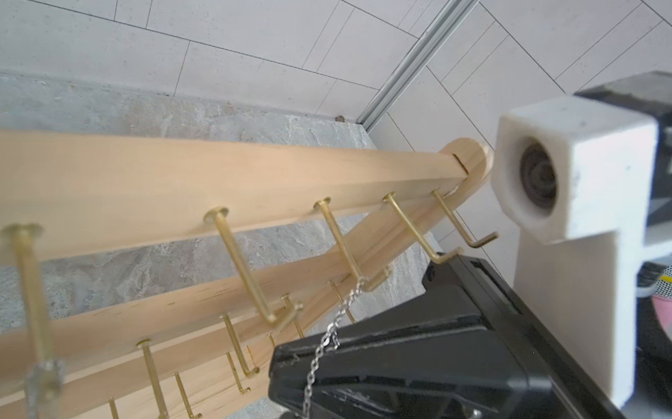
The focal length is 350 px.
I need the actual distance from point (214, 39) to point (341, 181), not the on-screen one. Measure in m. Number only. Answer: 0.485
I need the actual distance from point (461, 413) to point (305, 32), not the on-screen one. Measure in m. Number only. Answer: 0.563
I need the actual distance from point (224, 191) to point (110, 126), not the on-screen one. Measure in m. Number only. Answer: 0.397
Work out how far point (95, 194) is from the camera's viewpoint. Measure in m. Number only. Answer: 0.061
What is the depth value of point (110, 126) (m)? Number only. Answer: 0.388
